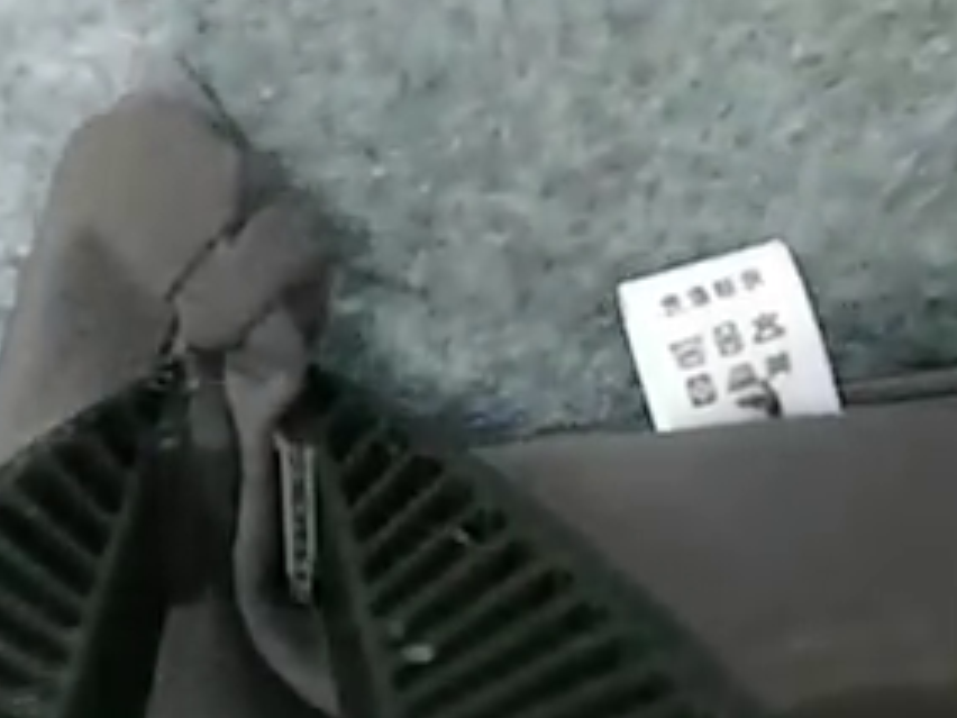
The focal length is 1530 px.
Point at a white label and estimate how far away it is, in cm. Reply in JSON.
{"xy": [732, 335], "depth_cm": 12.7}
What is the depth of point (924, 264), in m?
0.13
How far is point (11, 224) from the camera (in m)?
0.12
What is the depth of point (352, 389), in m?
0.12
